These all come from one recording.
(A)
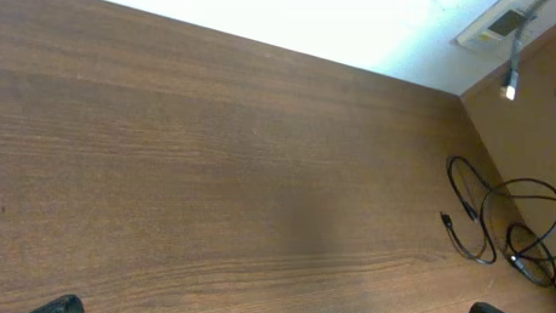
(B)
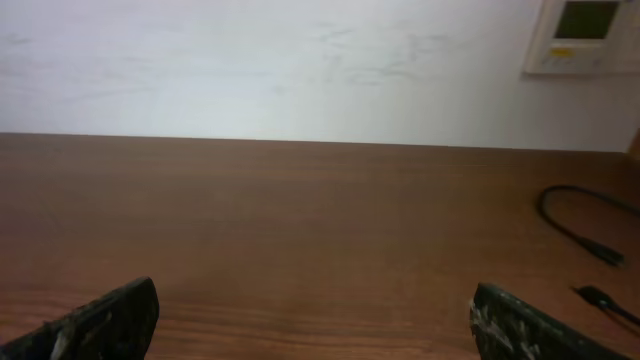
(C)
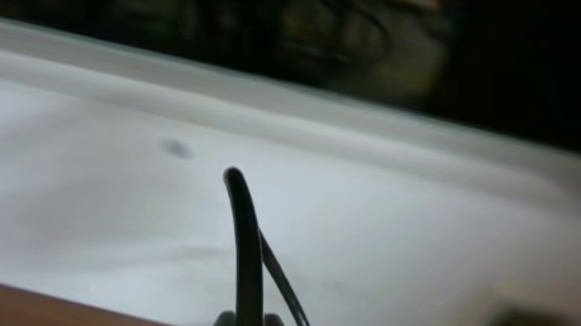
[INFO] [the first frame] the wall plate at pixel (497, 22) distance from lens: 32 inches
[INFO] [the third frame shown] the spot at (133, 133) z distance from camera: 14 inches
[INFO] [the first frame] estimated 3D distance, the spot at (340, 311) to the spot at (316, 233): 4 inches
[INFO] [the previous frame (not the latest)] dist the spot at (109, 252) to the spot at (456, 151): 22 inches
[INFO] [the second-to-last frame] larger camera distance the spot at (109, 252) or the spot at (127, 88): The spot at (127, 88)
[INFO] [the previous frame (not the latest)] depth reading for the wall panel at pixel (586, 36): 20 inches
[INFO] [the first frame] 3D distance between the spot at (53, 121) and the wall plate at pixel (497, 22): 33 inches
